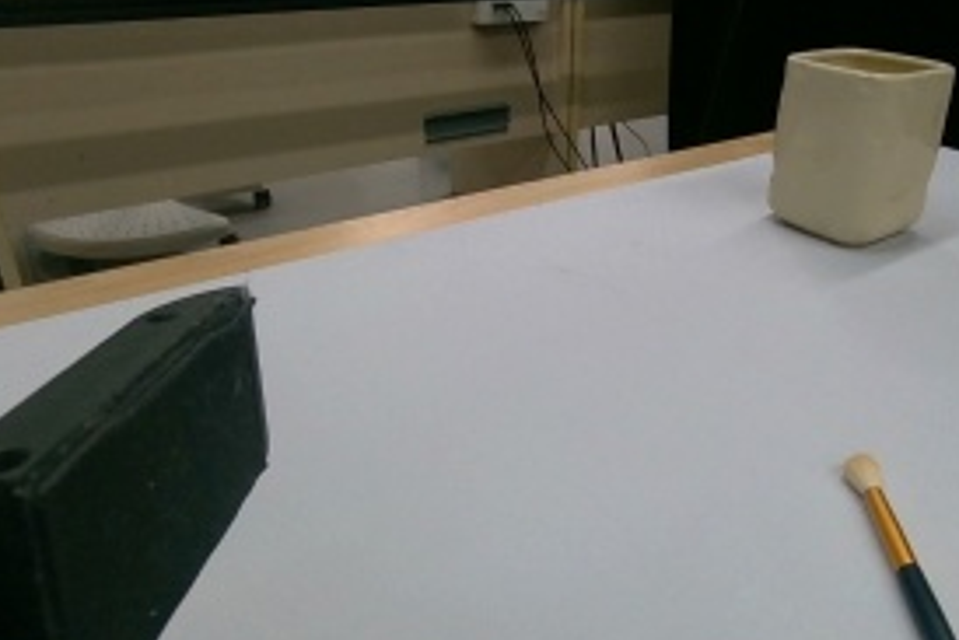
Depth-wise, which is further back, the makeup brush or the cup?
Between the cup and the makeup brush, the one that lies farther from the camera is the cup.
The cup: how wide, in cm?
For the cup, the width is 9.8 centimeters.
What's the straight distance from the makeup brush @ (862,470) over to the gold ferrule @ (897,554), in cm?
Between the makeup brush @ (862,470) and the gold ferrule @ (897,554), the distance is 3.9 centimeters.
